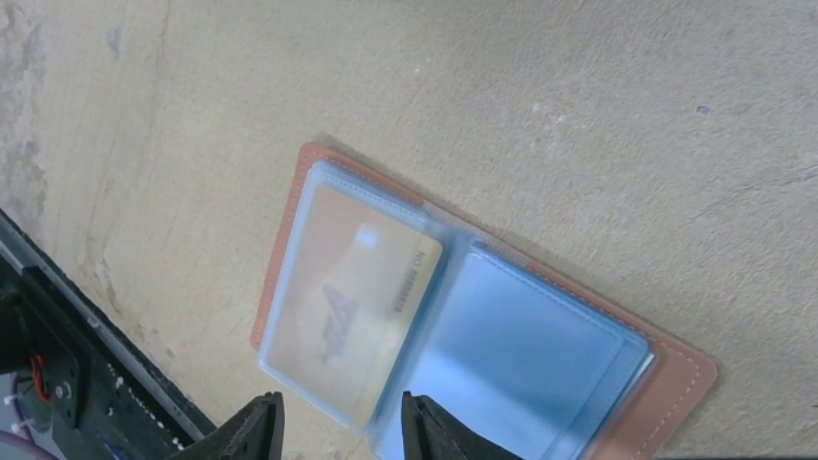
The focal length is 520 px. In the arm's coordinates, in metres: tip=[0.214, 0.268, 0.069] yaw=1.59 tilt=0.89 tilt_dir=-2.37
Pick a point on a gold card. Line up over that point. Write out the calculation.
Gold card: at (367, 257)
Spot straight below the gripper: (426, 344)
Error right in the picture: about -0.024 m
Error up in the picture: about 0.029 m
Picture right, in the arm's axes = (cos(yaw), sin(yaw)) = (cos(1.59), sin(1.59)) = (-0.019, 1.000)
Picture up, in the arm's axes = (-sin(yaw), cos(yaw)) = (-1.000, -0.019)
Move = error right * picture right + error up * picture up = -0.024 * (-0.019, 1.000) + 0.029 * (-1.000, -0.019) = (-0.029, -0.025) m
Target = tip + move = (0.214, 0.268) + (-0.029, -0.025) = (0.185, 0.243) m
Length of the move = sqrt((-0.029)^2 + (-0.025)^2) = 0.038 m
Already lined up (within 0.02 m)? 0.038 >= 0.02, so no
